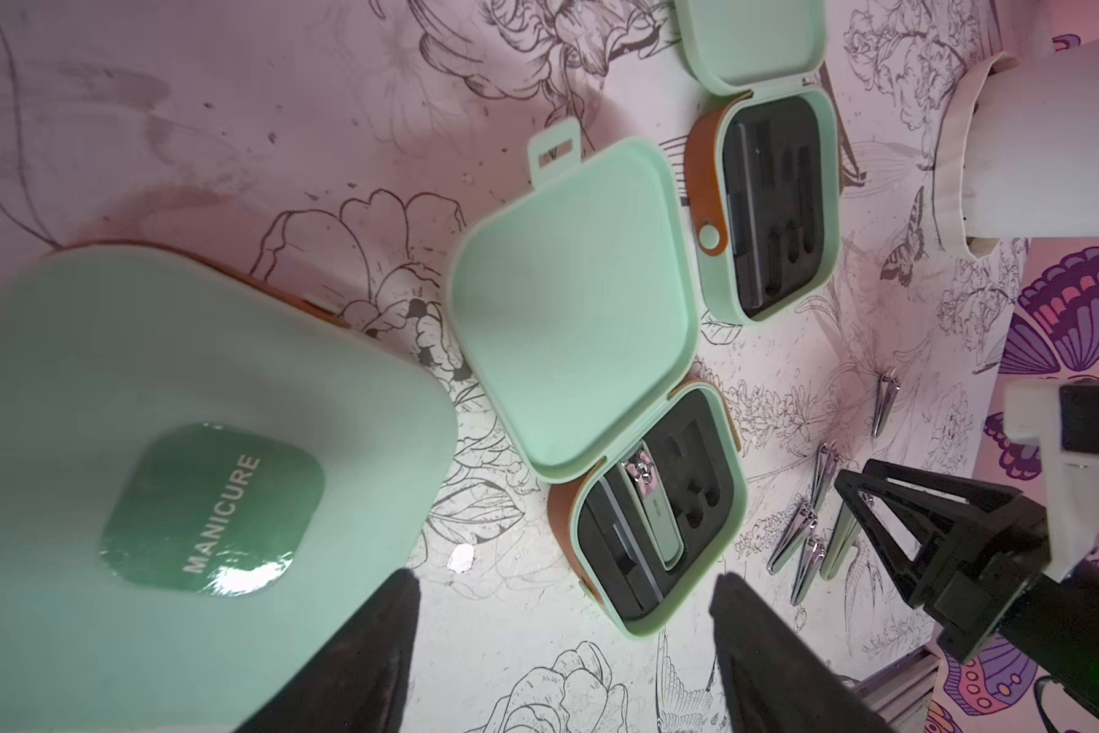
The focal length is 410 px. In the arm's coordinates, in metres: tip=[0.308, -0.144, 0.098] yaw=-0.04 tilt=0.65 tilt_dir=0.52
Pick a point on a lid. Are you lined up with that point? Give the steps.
Lid: pixel (571, 298)
Going straight down, the gripper lands at: (453, 470)
Error right in the image ≈ 0.041 m
Error up in the image ≈ 0.064 m
Image right, in the arm's axes = (cos(yaw), sin(yaw)) = (cos(-0.04), sin(-0.04)) = (0.999, -0.040)
Image up, in the arm's axes = (-sin(yaw), cos(yaw)) = (0.040, 0.999)
Move = error right × image right + error up × image up = 0.041 × (0.999, -0.040) + 0.064 × (0.040, 0.999) = (0.044, 0.062) m
Target = tip + move = (0.308, -0.144) + (0.044, 0.062) = (0.352, -0.082) m
Distance to move = √(0.044² + 0.062²) = 0.076 m
Lined up (within 0.02 m)? 0.076 ≥ 0.02, so no
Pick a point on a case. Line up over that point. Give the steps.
Case: pixel (763, 147)
Going straight down, the gripper lands at: (453, 470)
Error right in the image ≈ 0.160 m
Error up in the image ≈ 0.136 m
Image right, in the arm's axes = (cos(yaw), sin(yaw)) = (cos(-0.04), sin(-0.04)) = (0.999, -0.040)
Image up, in the arm's axes = (-sin(yaw), cos(yaw)) = (0.040, 0.999)
Move = error right × image right + error up × image up = 0.160 × (0.999, -0.040) + 0.136 × (0.040, 0.999) = (0.165, 0.129) m
Target = tip + move = (0.308, -0.144) + (0.165, 0.129) = (0.473, -0.015) m
Distance to move = √(0.165² + 0.129²) = 0.209 m
Lined up before moving (within 0.02 m)? 0.209 ≥ 0.02, so no
